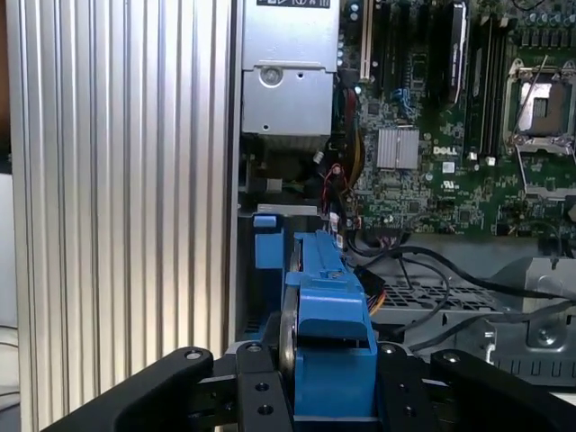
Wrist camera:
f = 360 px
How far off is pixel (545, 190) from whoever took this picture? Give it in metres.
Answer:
0.359 m
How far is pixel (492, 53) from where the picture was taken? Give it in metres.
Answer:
0.373 m
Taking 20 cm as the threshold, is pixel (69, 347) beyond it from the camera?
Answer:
Yes
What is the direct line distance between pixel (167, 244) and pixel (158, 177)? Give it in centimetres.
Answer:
7.9 cm
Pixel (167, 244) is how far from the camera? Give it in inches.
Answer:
16.7 in
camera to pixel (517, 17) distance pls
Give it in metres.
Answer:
0.373 m
